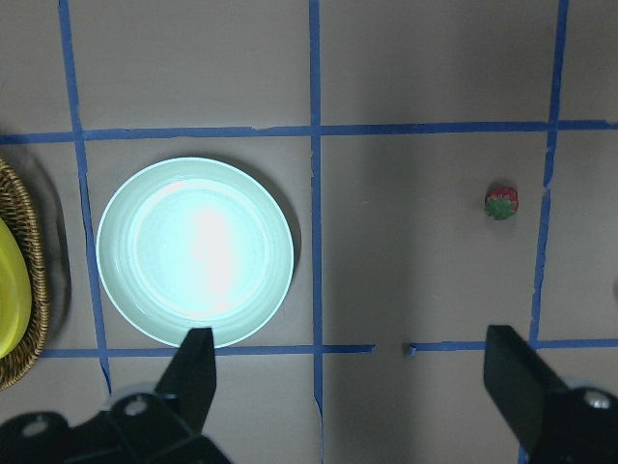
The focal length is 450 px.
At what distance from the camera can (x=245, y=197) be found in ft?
1.49

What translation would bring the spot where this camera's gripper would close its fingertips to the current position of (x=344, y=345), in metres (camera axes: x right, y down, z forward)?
(0.019, 0.089, 0.341)

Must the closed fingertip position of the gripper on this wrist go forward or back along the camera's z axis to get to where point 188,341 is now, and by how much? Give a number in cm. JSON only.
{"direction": "back", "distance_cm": 2.7}

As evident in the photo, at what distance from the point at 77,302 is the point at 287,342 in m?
0.23

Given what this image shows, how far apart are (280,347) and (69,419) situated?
26.1 cm

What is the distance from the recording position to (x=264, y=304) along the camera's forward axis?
47.4 centimetres

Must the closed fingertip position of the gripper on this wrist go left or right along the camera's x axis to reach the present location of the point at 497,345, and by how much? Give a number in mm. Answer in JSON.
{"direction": "right", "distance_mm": 43}

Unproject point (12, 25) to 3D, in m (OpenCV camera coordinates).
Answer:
(-0.292, -0.196, 0.430)

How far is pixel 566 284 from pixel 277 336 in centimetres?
31.9

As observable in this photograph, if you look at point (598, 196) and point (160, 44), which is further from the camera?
point (598, 196)

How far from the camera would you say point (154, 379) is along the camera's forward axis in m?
0.51

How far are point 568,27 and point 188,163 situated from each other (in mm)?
391

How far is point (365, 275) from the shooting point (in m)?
0.48

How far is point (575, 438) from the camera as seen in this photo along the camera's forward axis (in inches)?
3.35

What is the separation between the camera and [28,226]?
44.3cm

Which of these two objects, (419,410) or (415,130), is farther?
(419,410)

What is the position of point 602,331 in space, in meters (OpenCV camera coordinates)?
(0.317, 0.112, 0.499)

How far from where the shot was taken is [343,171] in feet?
1.51

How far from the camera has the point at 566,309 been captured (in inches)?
19.44

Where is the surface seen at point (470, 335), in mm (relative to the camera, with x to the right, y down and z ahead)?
(170, 117, 499)

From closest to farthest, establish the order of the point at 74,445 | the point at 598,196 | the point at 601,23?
1. the point at 74,445
2. the point at 601,23
3. the point at 598,196

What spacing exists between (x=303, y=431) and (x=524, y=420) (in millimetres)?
450

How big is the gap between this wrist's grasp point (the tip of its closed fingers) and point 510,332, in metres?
0.05

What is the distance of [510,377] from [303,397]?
42.0cm

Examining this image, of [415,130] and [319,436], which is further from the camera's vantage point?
[319,436]

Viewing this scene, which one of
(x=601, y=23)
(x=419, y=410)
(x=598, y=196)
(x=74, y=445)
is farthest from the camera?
(x=419, y=410)

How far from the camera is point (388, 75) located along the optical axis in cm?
44.2
